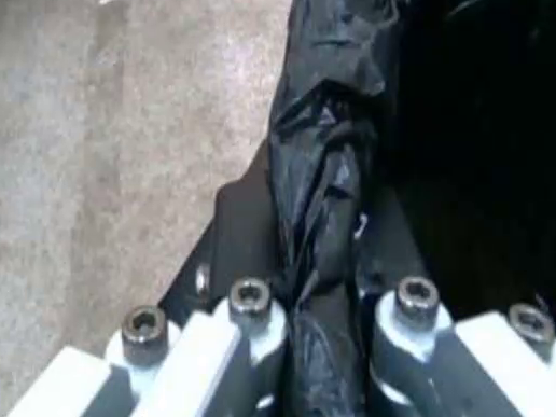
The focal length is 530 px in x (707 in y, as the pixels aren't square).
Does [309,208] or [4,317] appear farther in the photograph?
[4,317]

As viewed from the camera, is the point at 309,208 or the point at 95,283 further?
the point at 95,283

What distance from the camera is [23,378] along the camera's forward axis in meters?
0.468

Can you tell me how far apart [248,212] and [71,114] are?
0.596 metres

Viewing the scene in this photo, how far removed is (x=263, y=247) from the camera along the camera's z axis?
10.9 cm

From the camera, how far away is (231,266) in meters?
0.104

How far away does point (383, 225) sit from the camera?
11.2 centimetres

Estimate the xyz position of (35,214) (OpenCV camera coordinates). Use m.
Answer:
(-0.268, 0.006, 0.569)

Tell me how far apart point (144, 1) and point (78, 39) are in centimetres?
10.6

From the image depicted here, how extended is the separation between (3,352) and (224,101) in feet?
1.027

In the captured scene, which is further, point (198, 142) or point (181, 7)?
point (181, 7)

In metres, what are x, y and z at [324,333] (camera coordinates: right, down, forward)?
(0.008, 0.016, 0.094)

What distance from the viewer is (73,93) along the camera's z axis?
0.672 m

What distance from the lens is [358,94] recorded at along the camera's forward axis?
0.112 meters

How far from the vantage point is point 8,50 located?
737 mm

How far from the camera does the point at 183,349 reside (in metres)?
0.083

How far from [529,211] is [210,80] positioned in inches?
19.24
